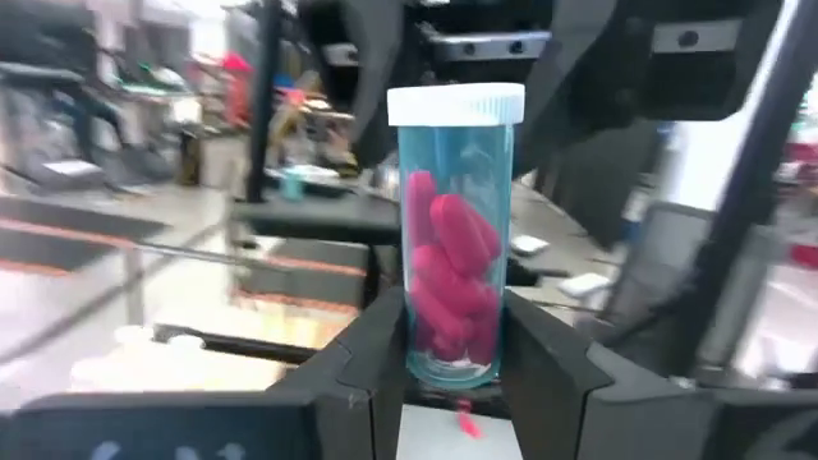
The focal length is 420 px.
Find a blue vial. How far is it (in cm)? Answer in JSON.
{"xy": [455, 120], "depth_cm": 7.2}
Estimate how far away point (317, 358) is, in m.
0.07
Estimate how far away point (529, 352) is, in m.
0.08
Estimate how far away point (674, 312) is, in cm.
52.8
